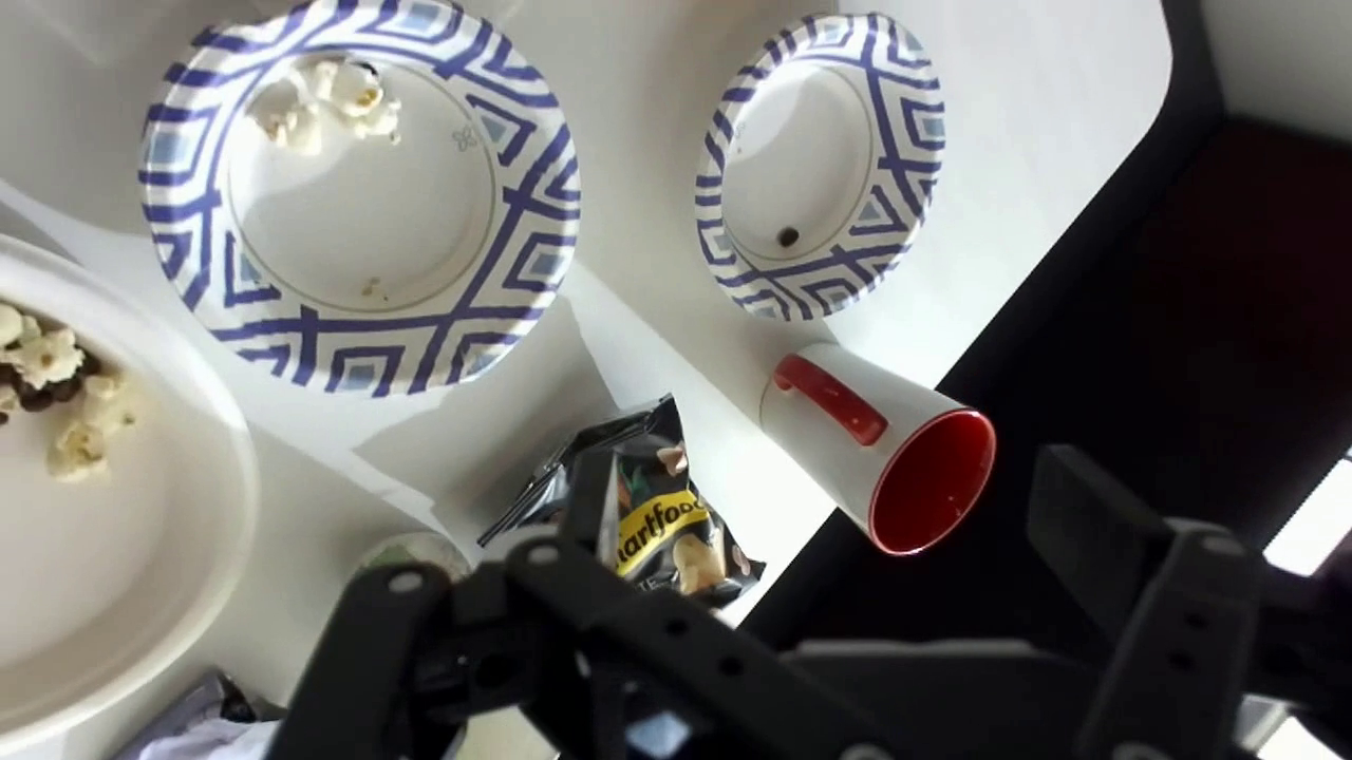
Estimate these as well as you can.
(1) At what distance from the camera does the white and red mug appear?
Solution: 44.9 centimetres
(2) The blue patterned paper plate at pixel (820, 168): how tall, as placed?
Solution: 3.9 centimetres
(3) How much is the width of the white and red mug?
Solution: 7.6 centimetres
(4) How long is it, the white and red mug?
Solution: 13.3 centimetres
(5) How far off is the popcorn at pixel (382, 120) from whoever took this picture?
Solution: 29.3 centimetres
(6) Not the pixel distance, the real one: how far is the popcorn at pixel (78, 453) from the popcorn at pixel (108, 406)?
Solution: 2.2 centimetres
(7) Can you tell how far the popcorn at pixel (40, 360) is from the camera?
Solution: 26.6 centimetres
